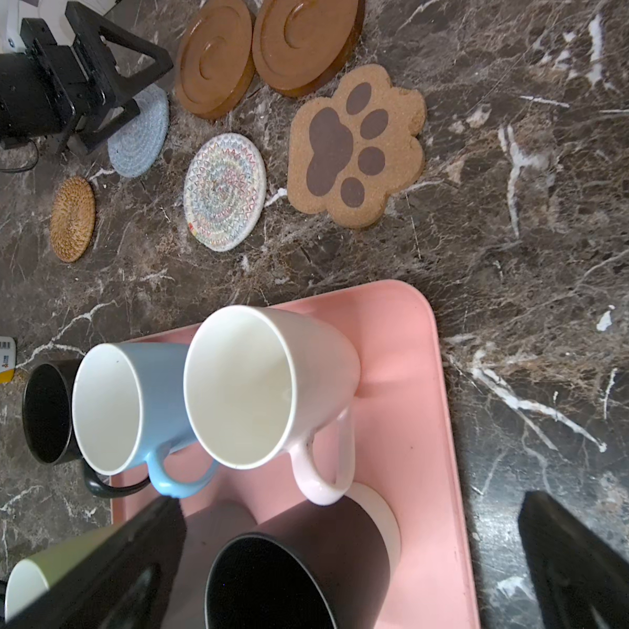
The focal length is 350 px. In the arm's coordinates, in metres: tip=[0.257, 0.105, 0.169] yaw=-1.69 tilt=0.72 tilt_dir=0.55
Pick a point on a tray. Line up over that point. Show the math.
Tray: at (382, 313)
Where the gripper would land: (463, 410)
Offset right in the image: about -0.055 m
Offset up in the image: about 0.062 m
Image right, in the arm's axes = (cos(yaw), sin(yaw)) = (cos(-1.69), sin(-1.69)) = (-0.119, -0.993)
Image up, in the arm's axes = (-sin(yaw), cos(yaw)) = (0.993, -0.119)
Move = offset right * image right + offset up * image up = -0.055 * (-0.119, -0.993) + 0.062 * (0.993, -0.119) = (0.068, 0.047) m
Target = tip + move = (0.257, 0.105) + (0.068, 0.047) = (0.325, 0.152) m
Distance to move = sqrt(0.068^2 + 0.047^2) = 0.083 m
Already lined up (within 0.02 m)? 0.083 >= 0.02, so no
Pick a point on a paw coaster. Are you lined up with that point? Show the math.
Paw coaster: at (354, 145)
Where the gripper would land: (463, 410)
Offset right in the image: about -0.076 m
Offset up in the image: about 0.186 m
Image right, in the arm's axes = (cos(yaw), sin(yaw)) = (cos(-1.69), sin(-1.69)) = (-0.119, -0.993)
Image up, in the arm's axes = (-sin(yaw), cos(yaw)) = (0.993, -0.119)
Move = offset right * image right + offset up * image up = -0.076 * (-0.119, -0.993) + 0.186 * (0.993, -0.119) = (0.194, 0.053) m
Target = tip + move = (0.257, 0.105) + (0.194, 0.053) = (0.451, 0.158) m
Distance to move = sqrt(0.194^2 + 0.053^2) = 0.201 m
Lined up (within 0.02 m)? 0.201 >= 0.02, so no
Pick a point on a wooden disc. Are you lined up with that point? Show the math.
Wooden disc: at (305, 33)
Where the gripper would land: (463, 410)
Offset right in the image: about -0.120 m
Offset up in the image: about 0.290 m
Image right, in the arm's axes = (cos(yaw), sin(yaw)) = (cos(-1.69), sin(-1.69)) = (-0.119, -0.993)
Image up, in the arm's axes = (-sin(yaw), cos(yaw)) = (0.993, -0.119)
Move = offset right * image right + offset up * image up = -0.120 * (-0.119, -0.993) + 0.290 * (0.993, -0.119) = (0.302, 0.085) m
Target = tip + move = (0.257, 0.105) + (0.302, 0.085) = (0.559, 0.190) m
Distance to move = sqrt(0.302^2 + 0.085^2) = 0.314 m
Lined up (within 0.02 m)? 0.314 >= 0.02, so no
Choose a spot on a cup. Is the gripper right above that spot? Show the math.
Cup: at (113, 398)
Where the gripper would land: (463, 410)
Offset right in the image: about -0.242 m
Offset up in the image: about 0.002 m
Image right, in the arm's axes = (cos(yaw), sin(yaw)) = (cos(-1.69), sin(-1.69)) = (-0.119, -0.993)
Image up, in the arm's axes = (-sin(yaw), cos(yaw)) = (0.993, -0.119)
Move = offset right * image right + offset up * image up = -0.242 * (-0.119, -0.993) + 0.002 * (0.993, -0.119) = (0.031, 0.240) m
Target = tip + move = (0.257, 0.105) + (0.031, 0.240) = (0.288, 0.345) m
Distance to move = sqrt(0.031^2 + 0.240^2) = 0.242 m
Lined up (within 0.02 m)? 0.242 >= 0.02, so no
